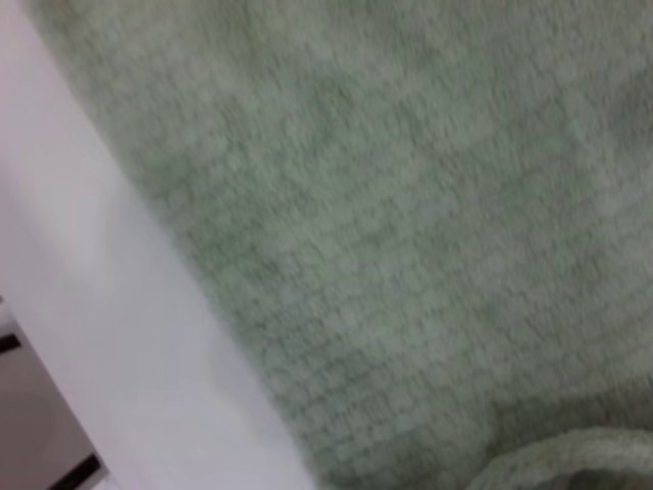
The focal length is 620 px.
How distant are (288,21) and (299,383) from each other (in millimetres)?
133

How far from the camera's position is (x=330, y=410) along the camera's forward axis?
23.7cm

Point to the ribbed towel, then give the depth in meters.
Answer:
[408,204], 0.221 meters

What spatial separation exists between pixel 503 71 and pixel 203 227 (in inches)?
4.72

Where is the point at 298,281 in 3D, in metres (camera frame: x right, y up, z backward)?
(-0.013, -0.013, -0.231)

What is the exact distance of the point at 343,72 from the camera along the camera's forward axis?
0.216 m

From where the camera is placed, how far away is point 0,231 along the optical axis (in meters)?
0.246

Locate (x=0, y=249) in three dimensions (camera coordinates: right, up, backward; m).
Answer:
(-0.132, -0.001, -0.247)

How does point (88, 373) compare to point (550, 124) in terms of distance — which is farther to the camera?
point (88, 373)

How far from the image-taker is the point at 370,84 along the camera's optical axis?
0.708 feet

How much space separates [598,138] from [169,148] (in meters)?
0.150

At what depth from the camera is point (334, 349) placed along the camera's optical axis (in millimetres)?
234

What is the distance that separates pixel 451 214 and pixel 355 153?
41mm

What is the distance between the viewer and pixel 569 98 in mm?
207

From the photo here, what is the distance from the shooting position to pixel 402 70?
0.213m

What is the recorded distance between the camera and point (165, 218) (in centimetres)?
23.4

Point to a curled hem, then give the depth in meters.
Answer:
[571, 460], 0.221 meters
